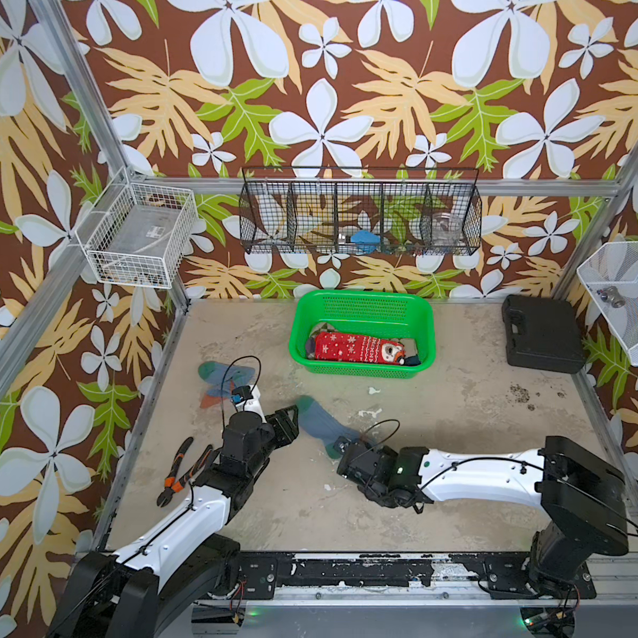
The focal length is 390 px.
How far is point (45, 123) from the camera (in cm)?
70.4
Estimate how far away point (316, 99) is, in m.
0.809
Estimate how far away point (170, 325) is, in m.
1.206
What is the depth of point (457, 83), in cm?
78.8
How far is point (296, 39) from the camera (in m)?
0.731
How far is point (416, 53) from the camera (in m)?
0.748
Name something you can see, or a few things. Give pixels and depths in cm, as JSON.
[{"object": "cream purple striped sock", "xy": [411, 358], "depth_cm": 105.4}, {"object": "brown argyle sock", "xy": [324, 326], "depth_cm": 111.4}, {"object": "red christmas sock", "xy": [327, 345], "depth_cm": 106.0}, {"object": "white wire basket", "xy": [135, 235], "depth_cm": 86.2}, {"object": "orange black pliers", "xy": [175, 480], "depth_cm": 87.2}, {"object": "green plastic basket", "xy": [383, 334], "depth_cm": 114.0}]
